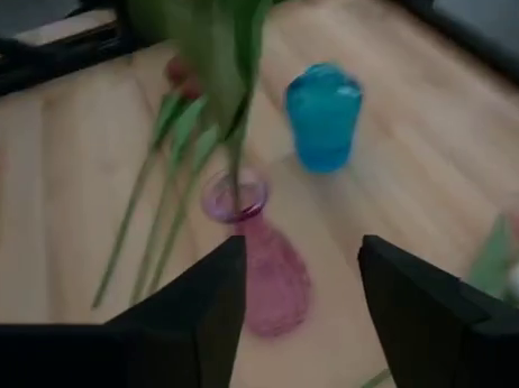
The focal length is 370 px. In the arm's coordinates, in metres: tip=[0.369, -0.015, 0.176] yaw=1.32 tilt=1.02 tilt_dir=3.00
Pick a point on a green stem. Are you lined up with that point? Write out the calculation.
Green stem: pixel (148, 163)
Spot straight below the gripper: (331, 375)
Offset right in the image ≈ -0.180 m
Offset up in the image ≈ 0.214 m
Image right, in the arm's axes = (cos(yaw), sin(yaw)) = (cos(1.32), sin(1.32)) = (0.248, 0.969)
Image up, in the arm's axes = (-sin(yaw), cos(yaw)) = (-0.969, 0.248)
Move = offset right × image right + offset up × image up = -0.180 × (0.248, 0.969) + 0.214 × (-0.969, 0.248) = (-0.252, -0.121) m
Goal = tip + move = (0.369, -0.015) + (-0.252, -0.121) = (0.117, -0.136) m
Length of the move = √((-0.252)² + (-0.121)²) = 0.280 m
Lined up (within 0.02 m)? 0.280 ≥ 0.02, so no
